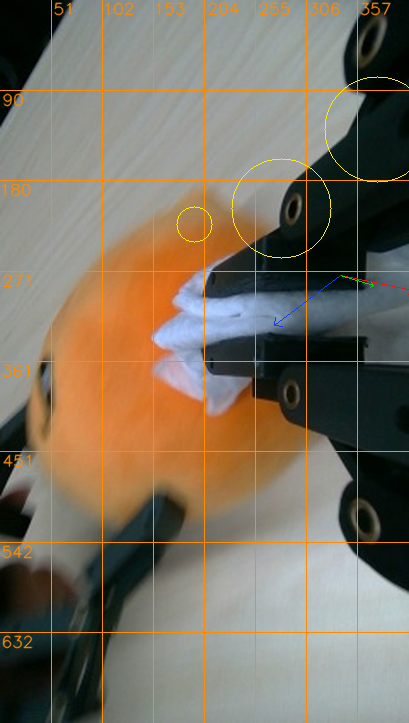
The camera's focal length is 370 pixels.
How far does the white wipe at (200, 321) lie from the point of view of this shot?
9.7 cm, roughly.
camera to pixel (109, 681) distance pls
It's 23.1 cm away.
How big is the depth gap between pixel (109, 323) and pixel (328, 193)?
The gap is 6.9 cm.
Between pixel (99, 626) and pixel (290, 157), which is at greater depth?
It would be pixel (290, 157).
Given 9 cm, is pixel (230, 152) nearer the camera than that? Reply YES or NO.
NO
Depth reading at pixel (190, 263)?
Estimated at 11.6 cm.
